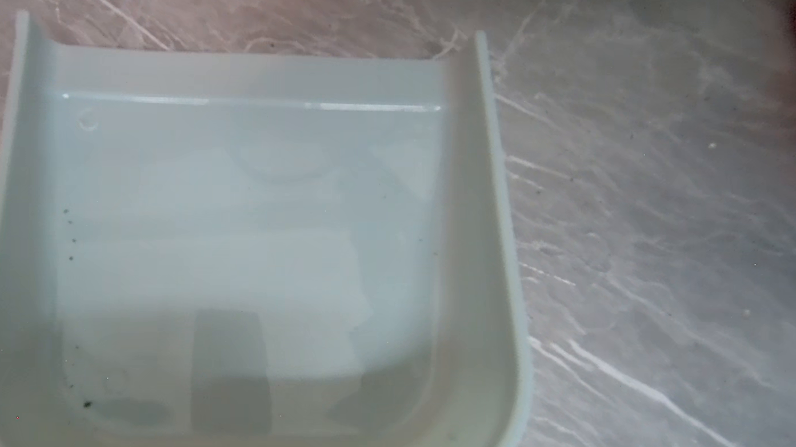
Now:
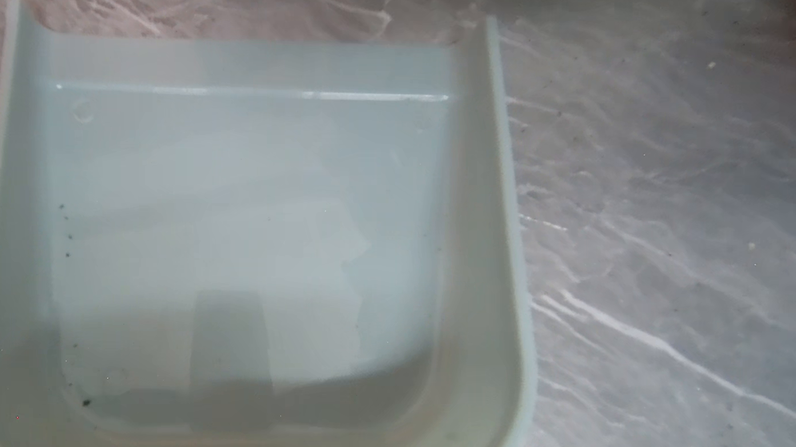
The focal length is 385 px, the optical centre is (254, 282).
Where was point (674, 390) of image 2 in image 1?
[672, 441]
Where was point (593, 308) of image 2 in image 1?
[598, 359]
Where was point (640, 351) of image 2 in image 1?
[641, 402]
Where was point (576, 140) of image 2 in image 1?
[586, 204]
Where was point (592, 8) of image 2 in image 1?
[605, 88]
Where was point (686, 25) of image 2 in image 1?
[689, 109]
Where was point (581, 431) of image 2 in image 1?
out of view
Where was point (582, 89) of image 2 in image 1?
[593, 159]
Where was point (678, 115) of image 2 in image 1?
[681, 188]
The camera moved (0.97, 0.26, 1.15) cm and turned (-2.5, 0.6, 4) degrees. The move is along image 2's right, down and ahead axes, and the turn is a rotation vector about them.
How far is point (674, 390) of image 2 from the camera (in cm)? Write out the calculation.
In image 1: (672, 441)
Lens distortion: small, but non-square pixels can throw off triangulation
Estimated depth ≈ 11.0 cm
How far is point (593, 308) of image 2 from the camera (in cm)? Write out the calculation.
In image 1: (598, 359)
Lens distortion: small
With the camera's turn undone = (598, 359) rotated by (2.5, -0.6, -4) degrees = (593, 317)
Shift in y = 317 - 308 = 9 px, too small to triangulate
Estimated depth ≈ 11.1 cm
